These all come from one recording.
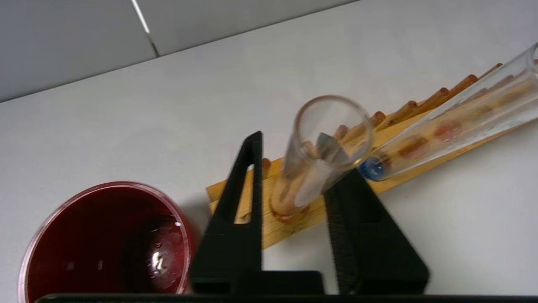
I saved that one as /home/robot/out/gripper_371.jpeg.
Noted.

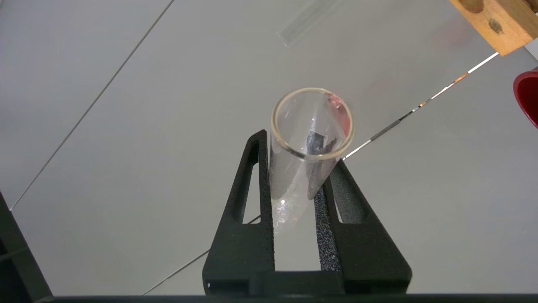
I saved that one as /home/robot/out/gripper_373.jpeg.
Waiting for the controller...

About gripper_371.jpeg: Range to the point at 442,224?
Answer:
roughly 247 mm
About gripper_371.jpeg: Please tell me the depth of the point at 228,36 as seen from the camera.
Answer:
roughly 309 mm
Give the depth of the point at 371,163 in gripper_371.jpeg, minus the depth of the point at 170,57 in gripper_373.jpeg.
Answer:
-316 mm
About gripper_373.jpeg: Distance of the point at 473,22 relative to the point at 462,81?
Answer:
roughly 201 mm
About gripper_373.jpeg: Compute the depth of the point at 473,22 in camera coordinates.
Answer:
roughly 174 mm
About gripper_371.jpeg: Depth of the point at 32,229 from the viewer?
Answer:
roughly 225 mm
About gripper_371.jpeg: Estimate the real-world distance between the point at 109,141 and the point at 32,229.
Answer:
roughly 94 mm
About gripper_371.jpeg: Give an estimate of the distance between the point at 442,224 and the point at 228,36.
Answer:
roughly 292 mm
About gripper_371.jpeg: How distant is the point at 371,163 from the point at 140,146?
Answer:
roughly 205 mm
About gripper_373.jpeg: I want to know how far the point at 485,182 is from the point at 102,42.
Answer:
roughly 672 mm
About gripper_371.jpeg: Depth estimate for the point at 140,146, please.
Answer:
roughly 256 mm
